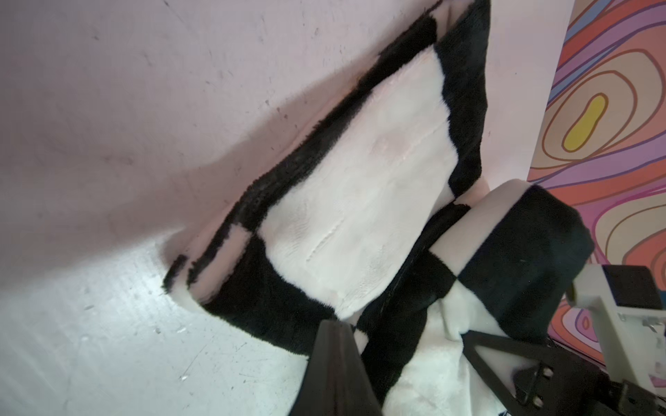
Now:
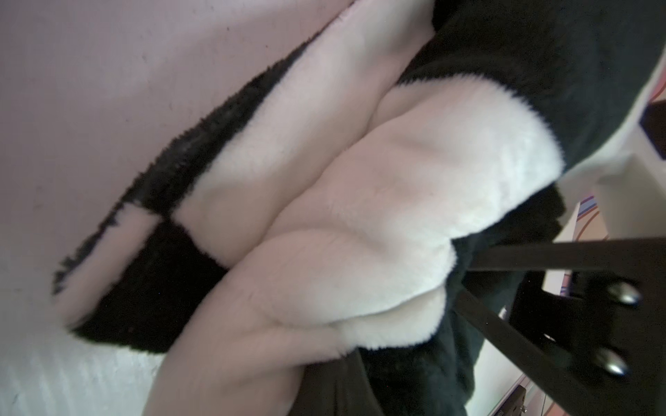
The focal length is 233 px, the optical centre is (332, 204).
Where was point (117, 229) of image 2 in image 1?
moved
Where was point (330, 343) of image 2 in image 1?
moved
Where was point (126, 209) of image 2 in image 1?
moved
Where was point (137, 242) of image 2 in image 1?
moved
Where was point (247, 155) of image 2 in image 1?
moved
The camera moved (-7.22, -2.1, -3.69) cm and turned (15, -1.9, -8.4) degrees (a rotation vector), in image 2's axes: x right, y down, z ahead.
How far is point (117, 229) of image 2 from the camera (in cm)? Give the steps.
In image 1: it moved, so can't triangulate
Depth ~ 7.6 cm
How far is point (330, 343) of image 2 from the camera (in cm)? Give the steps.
In image 1: it moved, so can't triangulate
Depth ~ 7.1 cm
